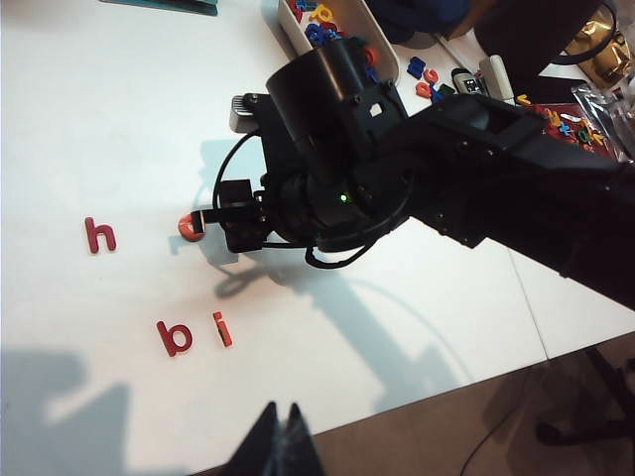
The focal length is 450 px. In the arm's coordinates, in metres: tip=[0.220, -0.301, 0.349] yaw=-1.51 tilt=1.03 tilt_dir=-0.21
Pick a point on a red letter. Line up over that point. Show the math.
Red letter: at (173, 347)
Spot straight below the gripper: (143, 452)
Offset right in the picture ≈ 0.008 m
Offset up in the picture ≈ 0.082 m
Picture right, in the arm's axes = (cos(yaw), sin(yaw)) = (cos(-1.51), sin(-1.51)) = (0.061, -0.998)
Picture up, in the arm's axes = (-sin(yaw), cos(yaw)) = (0.998, 0.061)
Move = offset right × picture right + offset up × picture up = 0.008 × (0.061, -0.998) + 0.082 × (0.998, 0.061) = (0.082, -0.003) m
Goal = tip + move = (0.220, -0.301) + (0.082, -0.003) = (0.302, -0.304) m
Distance to move = √(0.082² + (-0.003)²) = 0.082 m
Lined up before moving (within 0.02 m)? 0.082 ≥ 0.02, so no
